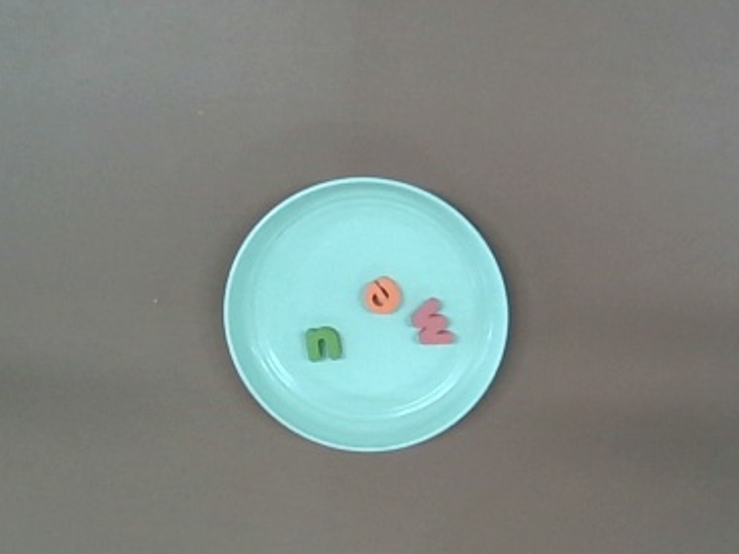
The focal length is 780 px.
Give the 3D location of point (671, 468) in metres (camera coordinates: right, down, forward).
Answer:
(0.233, 0.148, 0.574)

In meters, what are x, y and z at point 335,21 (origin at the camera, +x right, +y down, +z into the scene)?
(-0.022, -0.173, 0.538)

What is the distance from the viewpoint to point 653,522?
0.584m

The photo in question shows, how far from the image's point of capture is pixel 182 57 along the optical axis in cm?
55.3

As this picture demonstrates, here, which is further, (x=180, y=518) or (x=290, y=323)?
(x=180, y=518)

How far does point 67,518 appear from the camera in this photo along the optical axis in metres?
0.632

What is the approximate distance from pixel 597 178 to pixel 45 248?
0.398 meters

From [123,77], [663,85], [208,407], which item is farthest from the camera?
[208,407]

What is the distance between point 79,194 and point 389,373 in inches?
9.98

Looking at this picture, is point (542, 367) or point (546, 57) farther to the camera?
point (542, 367)

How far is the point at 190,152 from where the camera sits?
0.565m

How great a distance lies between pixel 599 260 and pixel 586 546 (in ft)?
0.754

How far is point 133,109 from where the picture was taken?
56.4 cm

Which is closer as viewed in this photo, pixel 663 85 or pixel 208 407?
pixel 663 85

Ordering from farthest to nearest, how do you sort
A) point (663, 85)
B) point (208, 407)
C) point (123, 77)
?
1. point (208, 407)
2. point (123, 77)
3. point (663, 85)

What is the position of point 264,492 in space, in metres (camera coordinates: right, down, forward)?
(-0.079, 0.167, 0.611)

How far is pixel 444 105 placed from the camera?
1.774ft

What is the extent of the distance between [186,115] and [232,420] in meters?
0.224

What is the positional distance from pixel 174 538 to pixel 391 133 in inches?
14.05

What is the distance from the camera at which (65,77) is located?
565mm

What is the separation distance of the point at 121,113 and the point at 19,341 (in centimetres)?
18.7

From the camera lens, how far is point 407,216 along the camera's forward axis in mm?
548

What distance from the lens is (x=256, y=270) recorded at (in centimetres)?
56.1
